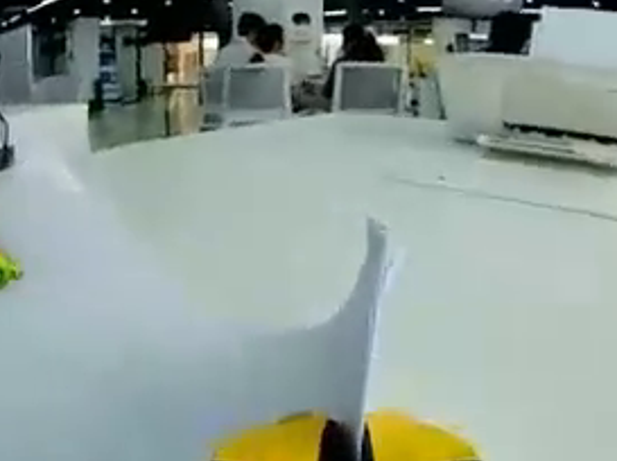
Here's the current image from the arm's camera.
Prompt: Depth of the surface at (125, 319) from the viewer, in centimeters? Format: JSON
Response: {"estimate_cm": 21.5}

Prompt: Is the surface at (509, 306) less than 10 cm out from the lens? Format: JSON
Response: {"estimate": false}

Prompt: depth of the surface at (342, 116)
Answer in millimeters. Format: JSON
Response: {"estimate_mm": 1091}

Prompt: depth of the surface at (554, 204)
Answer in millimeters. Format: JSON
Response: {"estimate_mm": 395}

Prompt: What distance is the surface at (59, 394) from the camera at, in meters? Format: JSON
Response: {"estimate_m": 0.157}

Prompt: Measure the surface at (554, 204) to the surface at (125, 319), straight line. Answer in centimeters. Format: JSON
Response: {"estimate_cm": 36.7}

